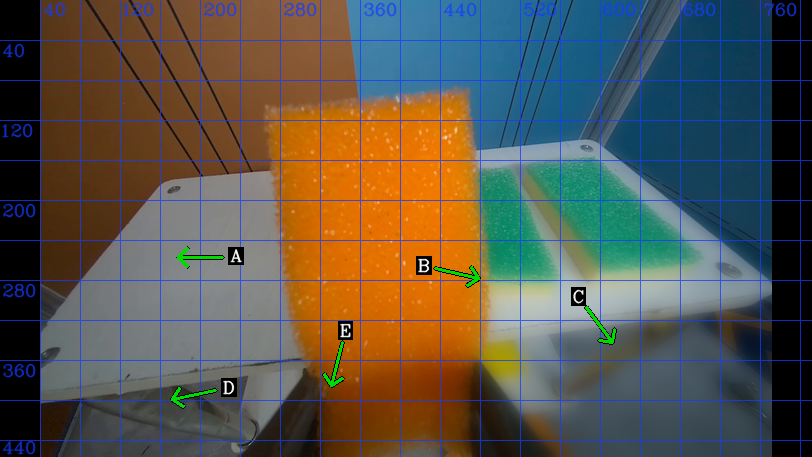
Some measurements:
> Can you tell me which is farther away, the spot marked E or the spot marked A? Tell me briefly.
Farther: the spot marked A
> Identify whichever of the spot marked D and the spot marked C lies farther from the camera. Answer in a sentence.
I think the spot marked C.
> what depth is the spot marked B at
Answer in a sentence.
The camera is 89 millimeters from the spot marked B.
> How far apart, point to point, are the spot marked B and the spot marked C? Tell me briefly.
298 millimeters
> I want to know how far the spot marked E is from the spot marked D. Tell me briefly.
Roughly 271 millimeters.
